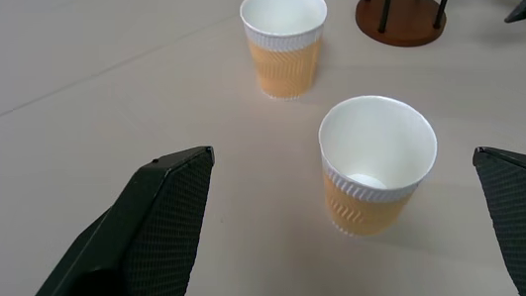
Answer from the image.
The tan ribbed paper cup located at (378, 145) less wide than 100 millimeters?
Yes
